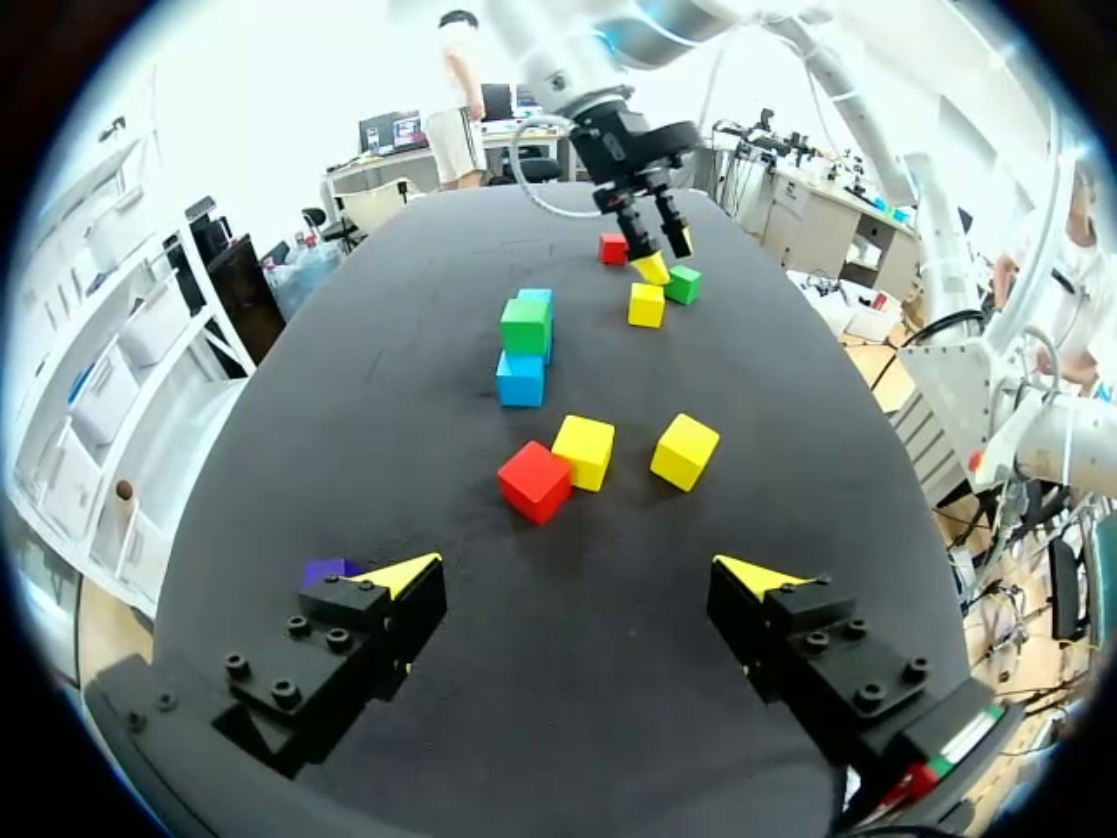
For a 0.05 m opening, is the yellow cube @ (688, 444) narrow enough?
Yes
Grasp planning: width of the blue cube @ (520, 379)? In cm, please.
Roughly 3 cm
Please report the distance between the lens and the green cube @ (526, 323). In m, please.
Roughly 0.24 m
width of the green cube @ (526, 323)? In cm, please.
Roughly 3 cm
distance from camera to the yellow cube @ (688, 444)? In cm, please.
Roughly 21 cm
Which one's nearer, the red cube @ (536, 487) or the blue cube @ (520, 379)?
The red cube
